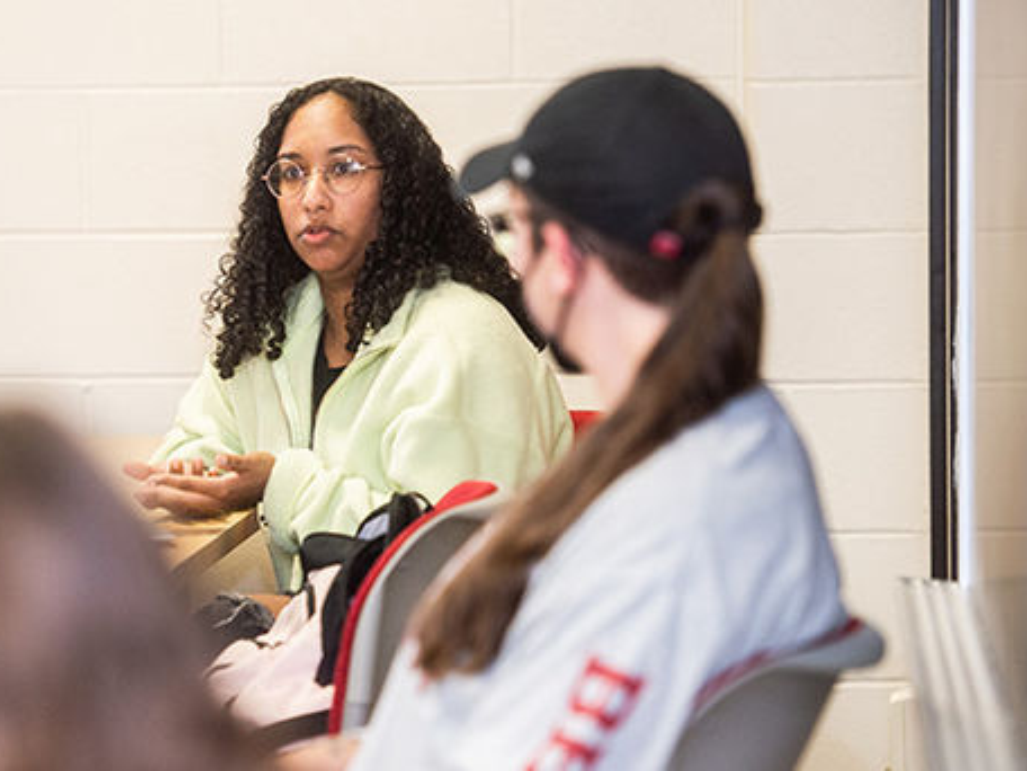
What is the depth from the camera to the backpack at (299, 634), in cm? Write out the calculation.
Opposite edges: (402, 493), (280, 744)
Real span across the view ~ 31.3 cm
Apparent span = sqrt((402 - 280)**2 + (744 - 493)**2) = 279 px
Focal length ~ 4290 px
Distance from the camera = focal length * real span / apparent span = 4290 * 31.3 / 279 = 481.3 cm
